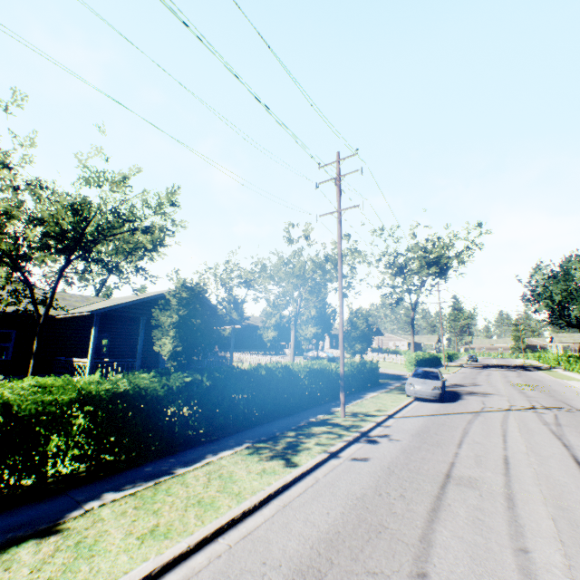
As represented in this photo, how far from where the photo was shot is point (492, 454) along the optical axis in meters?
8.07

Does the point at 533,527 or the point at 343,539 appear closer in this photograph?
the point at 343,539

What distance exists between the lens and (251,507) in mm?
5156

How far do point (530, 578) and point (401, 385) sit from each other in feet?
62.7

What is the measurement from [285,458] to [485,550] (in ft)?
14.2

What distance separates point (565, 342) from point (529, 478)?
82890 mm

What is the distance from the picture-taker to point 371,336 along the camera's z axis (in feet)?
82.8

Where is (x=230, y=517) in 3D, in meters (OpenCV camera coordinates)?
(-0.98, 3.75, 4.79)

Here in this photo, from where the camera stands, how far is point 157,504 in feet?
16.9

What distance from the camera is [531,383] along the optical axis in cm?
2475

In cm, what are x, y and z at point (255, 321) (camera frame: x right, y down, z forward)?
(-555, 497, 4612)

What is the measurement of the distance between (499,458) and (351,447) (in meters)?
3.92

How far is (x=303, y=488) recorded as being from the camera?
19.7 ft

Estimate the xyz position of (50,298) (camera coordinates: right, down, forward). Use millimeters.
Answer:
(-8130, 292, 9836)

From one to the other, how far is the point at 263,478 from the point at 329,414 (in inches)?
254

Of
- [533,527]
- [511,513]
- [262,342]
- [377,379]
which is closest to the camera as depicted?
[533,527]

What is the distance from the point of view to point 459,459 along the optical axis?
766 centimetres

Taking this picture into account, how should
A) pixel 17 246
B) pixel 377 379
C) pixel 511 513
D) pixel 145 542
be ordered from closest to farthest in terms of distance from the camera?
pixel 145 542 < pixel 511 513 < pixel 17 246 < pixel 377 379

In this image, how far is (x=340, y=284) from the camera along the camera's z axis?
1264 centimetres

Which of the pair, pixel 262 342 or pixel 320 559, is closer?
pixel 320 559

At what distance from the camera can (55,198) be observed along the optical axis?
351 inches

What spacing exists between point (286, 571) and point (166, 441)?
192 inches

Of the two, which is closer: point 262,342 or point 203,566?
point 203,566
